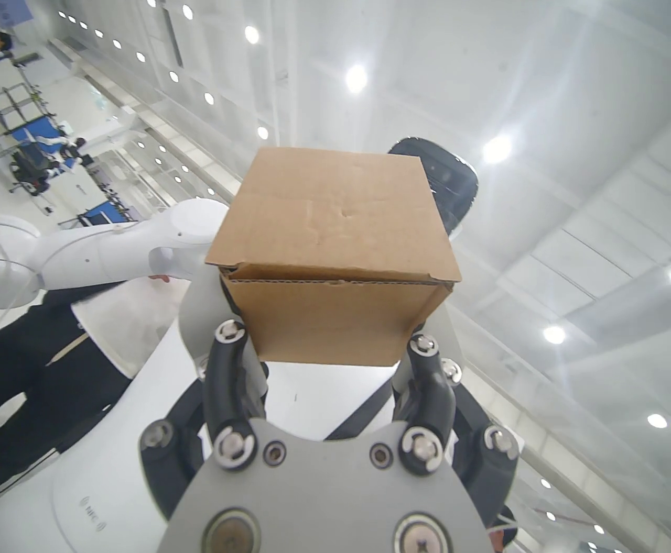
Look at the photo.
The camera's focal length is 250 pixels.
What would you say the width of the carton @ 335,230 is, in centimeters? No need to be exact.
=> I'd say 8cm.
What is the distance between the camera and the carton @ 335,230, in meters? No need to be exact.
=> 0.09m or so.
